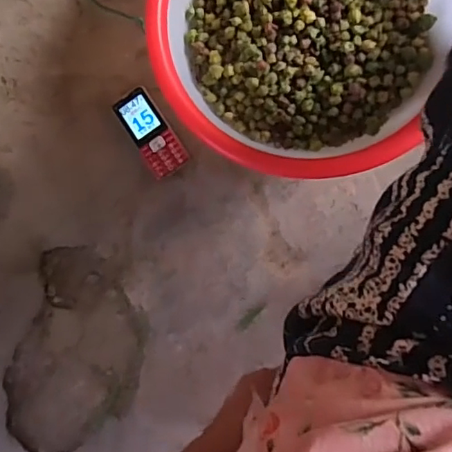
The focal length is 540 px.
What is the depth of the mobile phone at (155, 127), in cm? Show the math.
Edges: (127, 93), (175, 172)
Physical span across the view ≈ 12.4 cm
Span in pixels = √((175 − 127)² + (172 − 93)²) = 92 px
Depth = focal length × physical span ÷ span in pixels = 540 × 12.4 ÷ 92 = 72.8 cm
